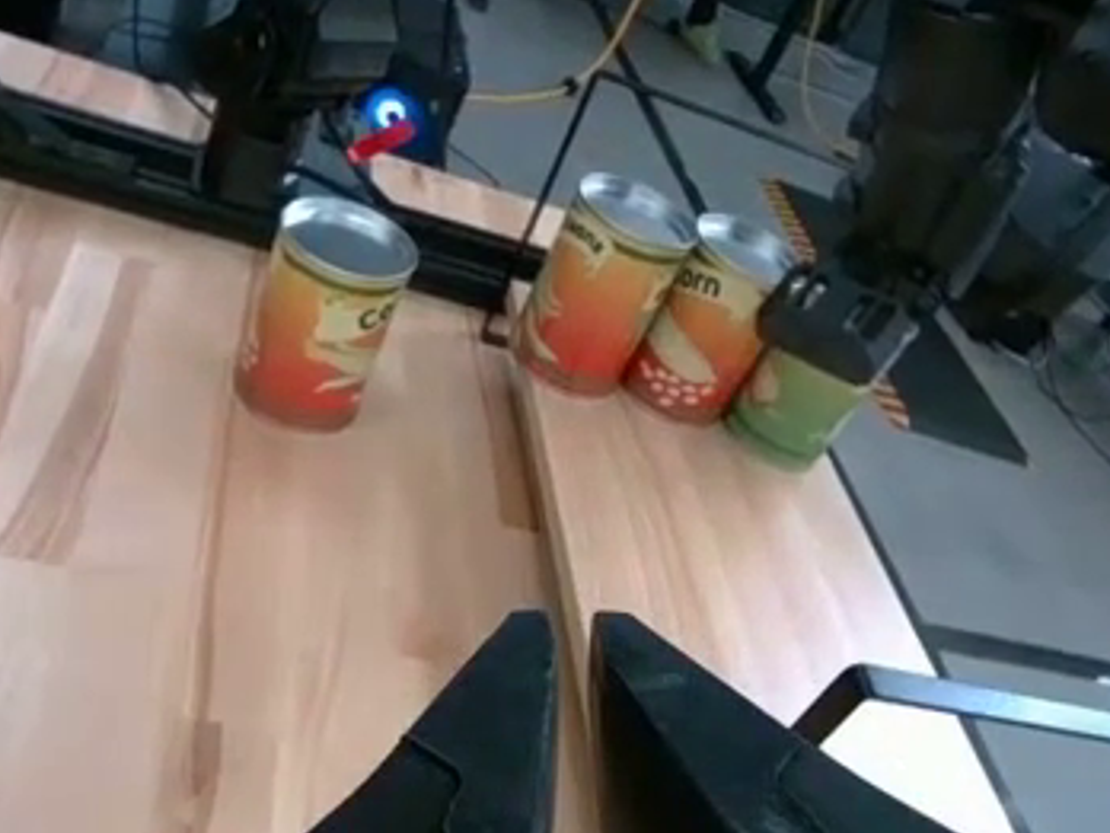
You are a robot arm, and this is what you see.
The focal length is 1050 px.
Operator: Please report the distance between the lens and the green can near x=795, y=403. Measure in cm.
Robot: 57.8
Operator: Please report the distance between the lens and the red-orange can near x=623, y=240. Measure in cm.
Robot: 51.5
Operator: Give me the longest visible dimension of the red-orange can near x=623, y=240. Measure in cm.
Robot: 11.1
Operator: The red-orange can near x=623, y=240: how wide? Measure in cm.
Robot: 6.2
